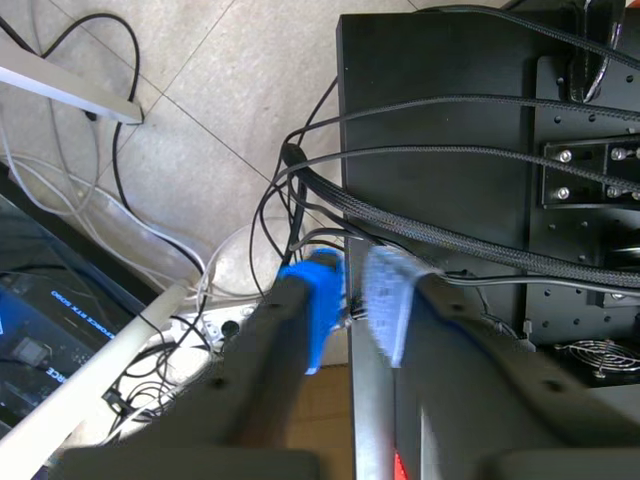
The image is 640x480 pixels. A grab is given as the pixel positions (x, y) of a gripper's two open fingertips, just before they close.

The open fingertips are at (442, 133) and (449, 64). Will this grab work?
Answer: Yes

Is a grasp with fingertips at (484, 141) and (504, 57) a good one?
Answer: Yes

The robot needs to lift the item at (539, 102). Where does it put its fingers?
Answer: [[441, 120], [445, 78]]

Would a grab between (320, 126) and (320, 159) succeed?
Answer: No

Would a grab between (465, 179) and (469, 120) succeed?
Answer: Yes

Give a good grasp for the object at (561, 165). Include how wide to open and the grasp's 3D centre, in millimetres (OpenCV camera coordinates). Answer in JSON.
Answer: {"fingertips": [[452, 169], [457, 129]], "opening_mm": 26, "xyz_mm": [88, -66, 261]}

